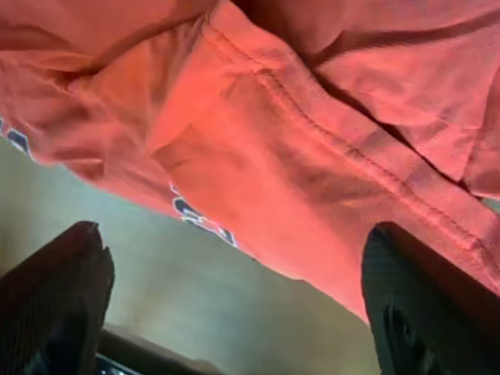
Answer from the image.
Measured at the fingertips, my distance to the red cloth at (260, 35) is 9.8 cm.
